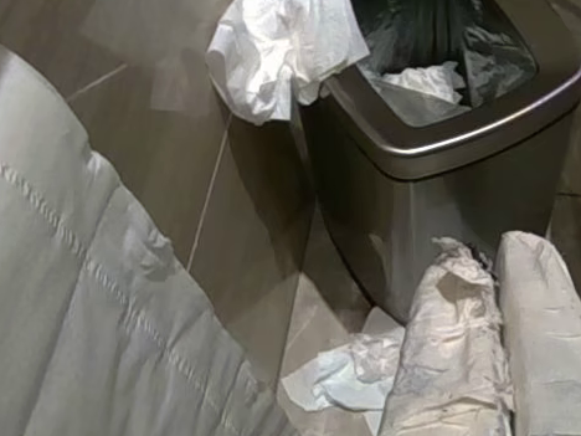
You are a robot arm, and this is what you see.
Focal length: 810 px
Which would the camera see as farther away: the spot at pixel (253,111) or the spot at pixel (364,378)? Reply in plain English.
I think the spot at pixel (364,378).
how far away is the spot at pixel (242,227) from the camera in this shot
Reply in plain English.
Roughly 64.3 cm.
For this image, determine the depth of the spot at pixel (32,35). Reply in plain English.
Estimated at 35.5 cm.
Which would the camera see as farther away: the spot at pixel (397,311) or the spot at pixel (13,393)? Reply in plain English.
That's the spot at pixel (397,311).
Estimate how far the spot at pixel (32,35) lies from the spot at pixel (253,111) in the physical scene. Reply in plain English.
23.5 cm or so.
